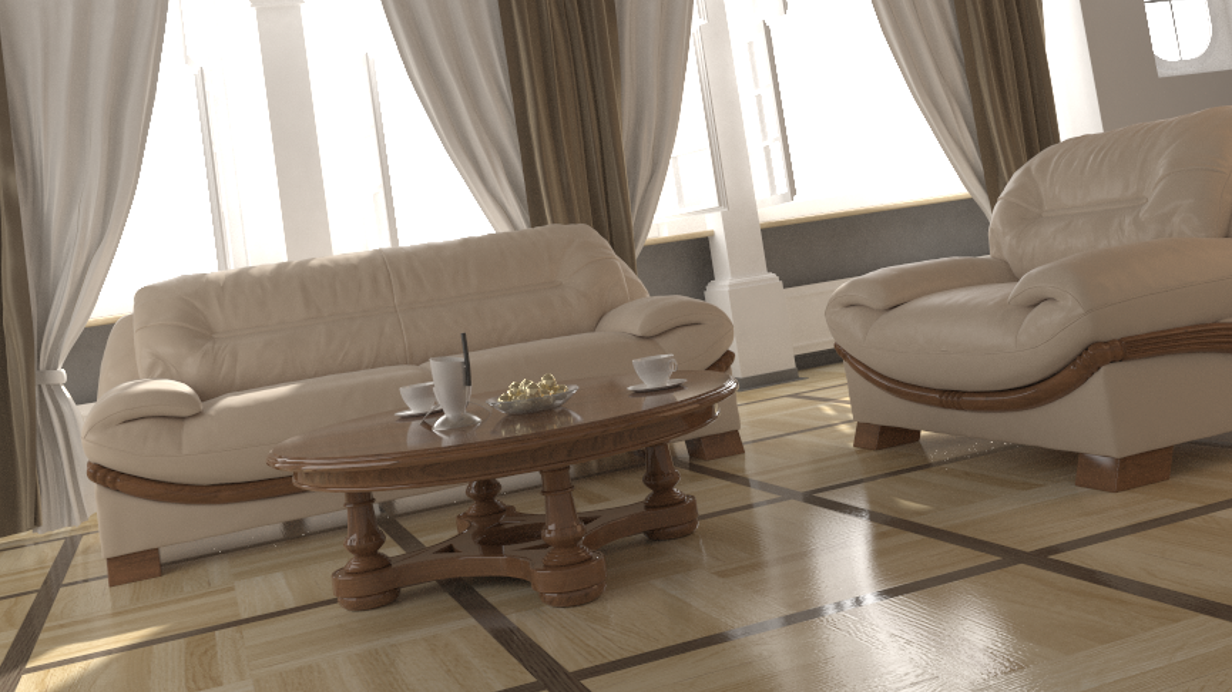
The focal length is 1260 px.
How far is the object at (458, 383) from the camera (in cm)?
297.0
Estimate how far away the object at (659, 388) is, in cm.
311.5
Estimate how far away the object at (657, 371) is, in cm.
311.3
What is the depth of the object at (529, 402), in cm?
303.5
